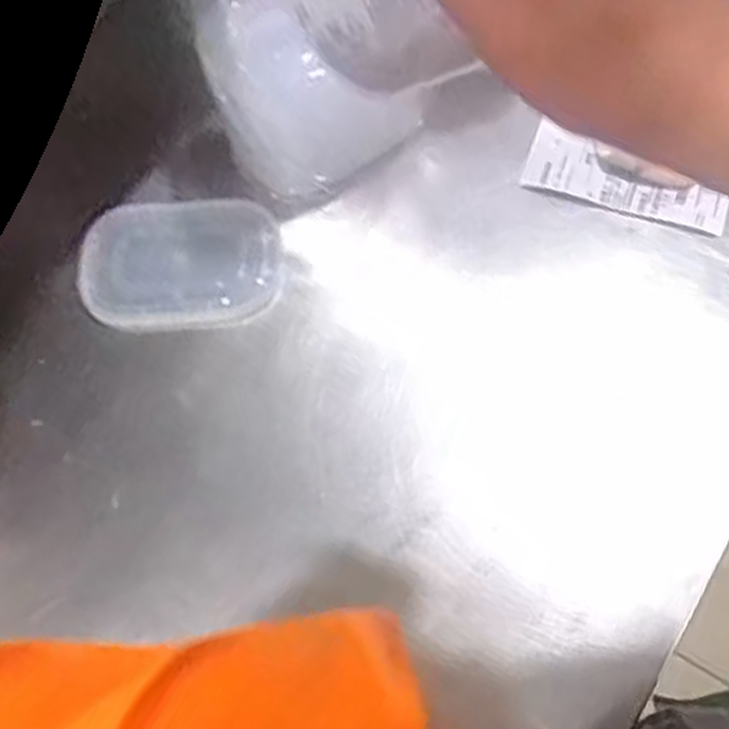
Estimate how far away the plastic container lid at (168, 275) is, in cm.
62.8
